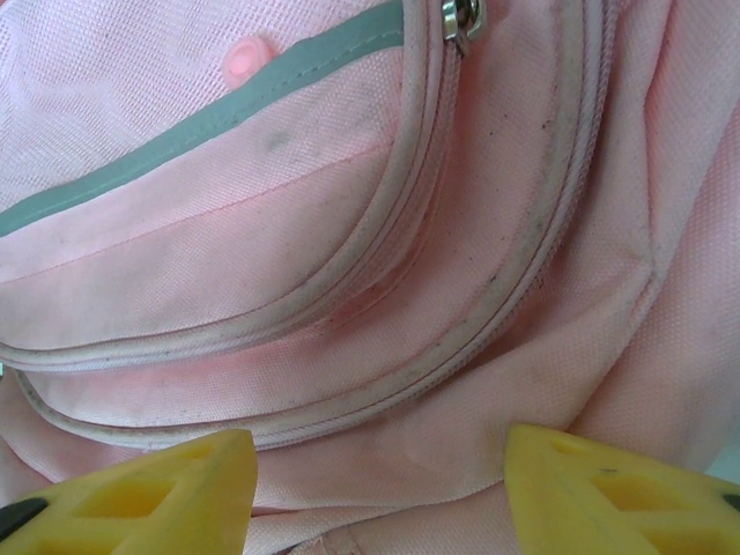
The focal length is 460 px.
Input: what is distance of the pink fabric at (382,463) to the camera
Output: 10 centimeters
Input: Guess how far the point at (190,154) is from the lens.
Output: 12 centimeters
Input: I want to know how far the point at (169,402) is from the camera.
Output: 12 centimeters
